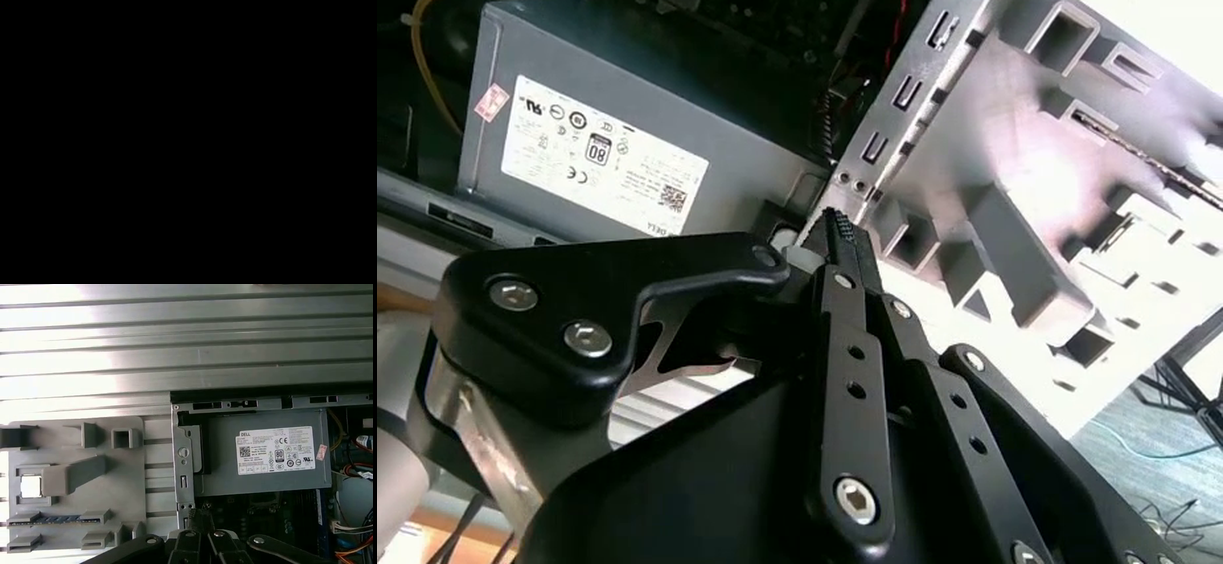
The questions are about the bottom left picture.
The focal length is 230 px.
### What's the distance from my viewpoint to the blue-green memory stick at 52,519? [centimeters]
Looks like 35.3 centimeters.

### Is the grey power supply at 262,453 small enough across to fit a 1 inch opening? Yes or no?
no

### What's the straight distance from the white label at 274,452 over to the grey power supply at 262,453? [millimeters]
Close to 12 millimeters.

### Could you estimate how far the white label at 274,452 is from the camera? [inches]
8.9 inches, roughly.

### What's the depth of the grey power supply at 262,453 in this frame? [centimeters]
About 22.6 centimeters from the camera.

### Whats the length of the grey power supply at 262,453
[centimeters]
That's around 11.7 centimeters.

